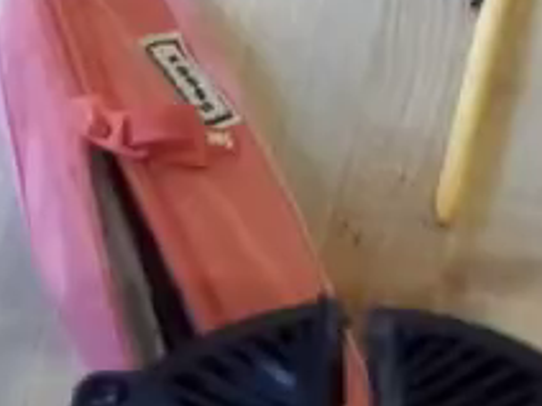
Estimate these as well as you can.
How much farther away does pixel (310, 218) sit than pixel (106, 93)? Answer: 90 mm
How much farther away does pixel (323, 205) sit than pixel (185, 172)? Answer: 82 mm
In this picture, how far from the camera is pixel (476, 108)? Answer: 349 mm
Pixel (530, 307) to pixel (476, 108), how far? Answer: 80 mm
